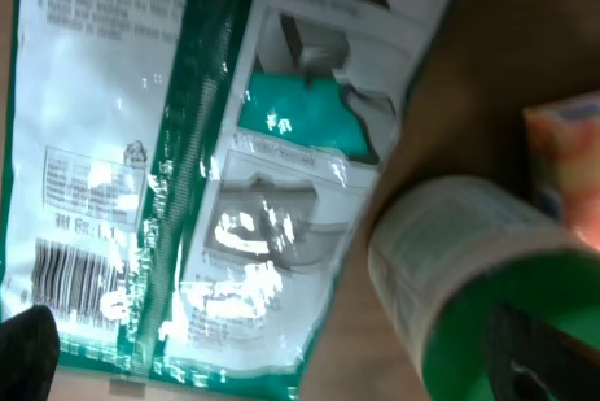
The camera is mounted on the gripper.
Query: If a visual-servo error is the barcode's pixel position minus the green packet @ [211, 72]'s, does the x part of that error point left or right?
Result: Left
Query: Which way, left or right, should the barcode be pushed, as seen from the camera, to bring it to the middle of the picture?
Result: Right
